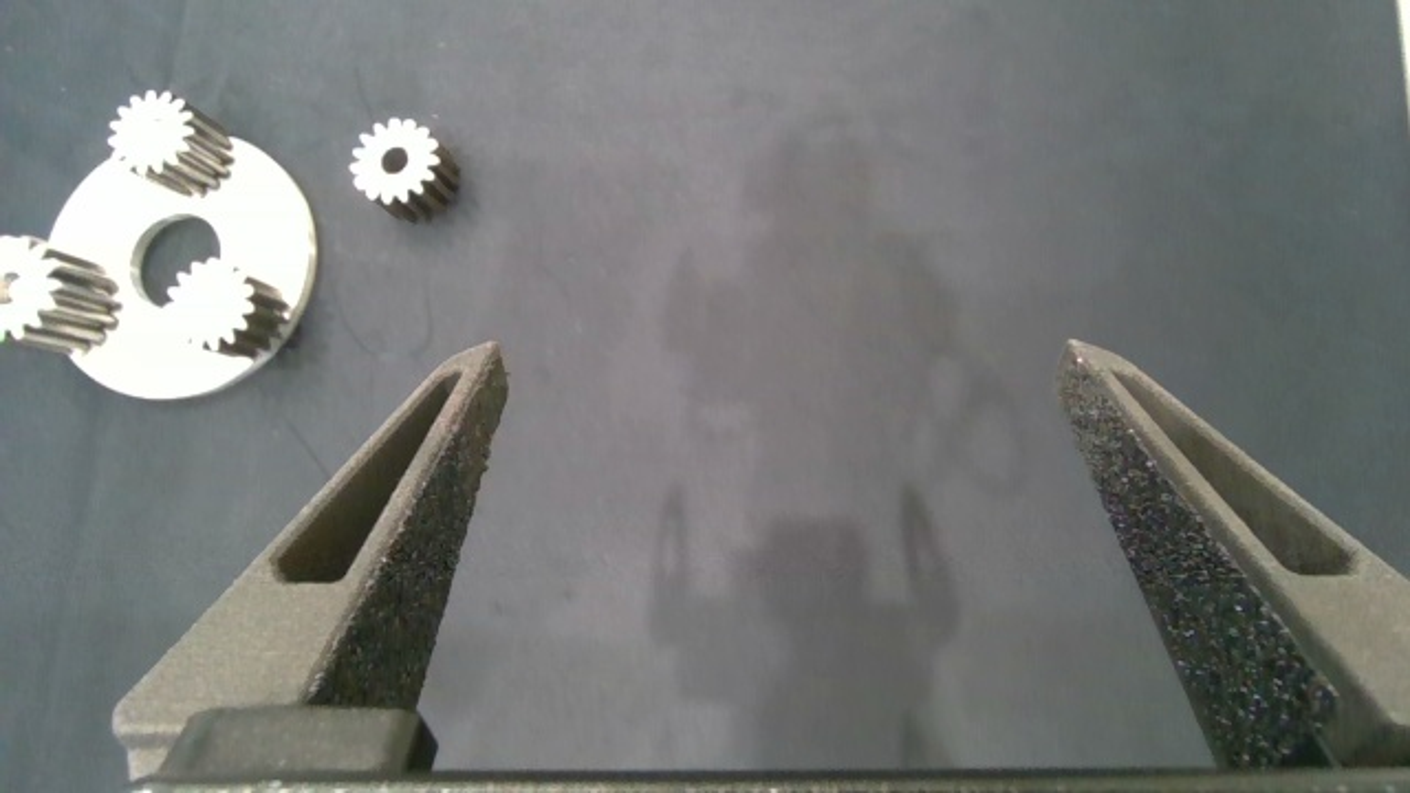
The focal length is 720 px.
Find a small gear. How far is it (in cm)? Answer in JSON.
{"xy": [404, 166], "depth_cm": 34.4}
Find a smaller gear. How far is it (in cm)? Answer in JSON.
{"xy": [228, 307], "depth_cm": 31.8}
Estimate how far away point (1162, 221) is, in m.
0.32
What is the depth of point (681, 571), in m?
0.32
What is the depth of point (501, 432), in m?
0.34
